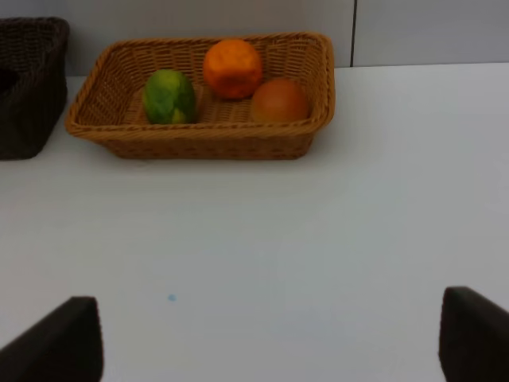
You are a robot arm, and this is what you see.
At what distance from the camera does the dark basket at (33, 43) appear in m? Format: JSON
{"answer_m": 0.600}

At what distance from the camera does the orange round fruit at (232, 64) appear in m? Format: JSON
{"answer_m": 0.566}

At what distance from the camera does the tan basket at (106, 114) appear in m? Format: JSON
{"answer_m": 0.579}

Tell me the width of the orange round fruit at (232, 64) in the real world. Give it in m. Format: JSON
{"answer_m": 0.070}

